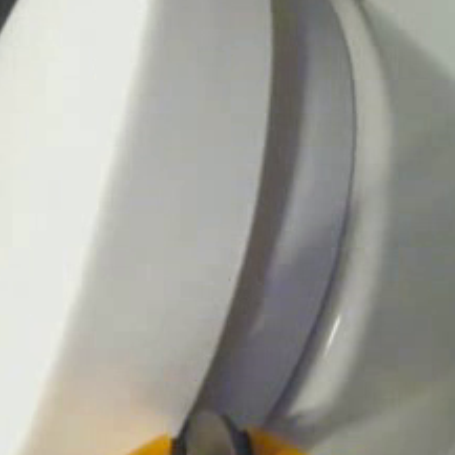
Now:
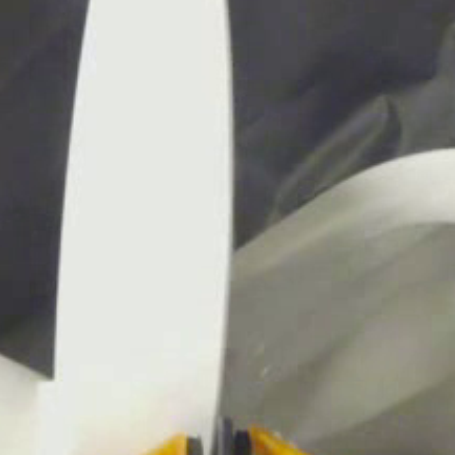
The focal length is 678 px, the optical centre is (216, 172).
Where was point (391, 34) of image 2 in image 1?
out of view
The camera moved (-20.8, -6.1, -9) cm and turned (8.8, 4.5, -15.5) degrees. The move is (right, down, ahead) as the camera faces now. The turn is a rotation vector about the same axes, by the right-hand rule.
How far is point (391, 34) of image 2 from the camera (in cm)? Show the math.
In image 1: out of view, so can't triangulate
Depth: about 100.8 cm
